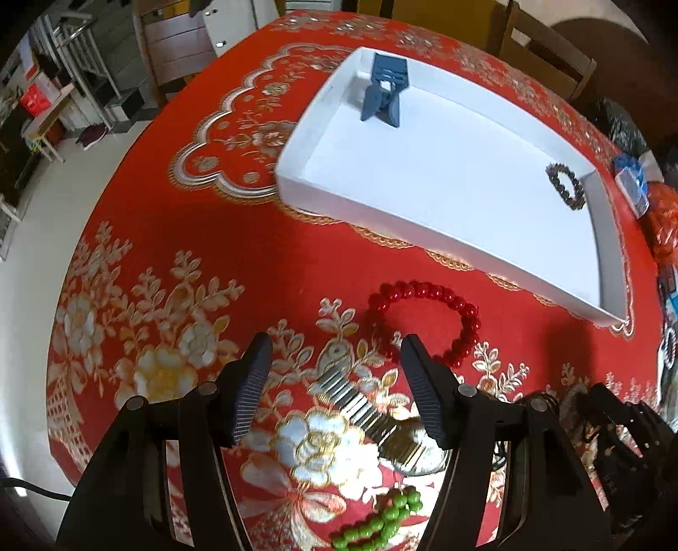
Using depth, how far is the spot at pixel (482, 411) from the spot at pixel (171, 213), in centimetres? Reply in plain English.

The direct distance between the spot at pixel (482, 411) and the spot at pixel (171, 213) works out to 21.2 centimetres.

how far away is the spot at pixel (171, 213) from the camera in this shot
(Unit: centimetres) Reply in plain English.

From the lens, the spot at pixel (171, 213) is about 16.2 centimetres away.

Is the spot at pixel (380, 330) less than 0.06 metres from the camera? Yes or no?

No

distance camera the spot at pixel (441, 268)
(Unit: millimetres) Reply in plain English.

The camera sees the spot at pixel (441, 268) at a depth of 162 millimetres.

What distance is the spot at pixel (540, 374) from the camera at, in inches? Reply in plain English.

Looking through the camera, the spot at pixel (540, 374) is about 5.7 inches away.

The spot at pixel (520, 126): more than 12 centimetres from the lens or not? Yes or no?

Yes

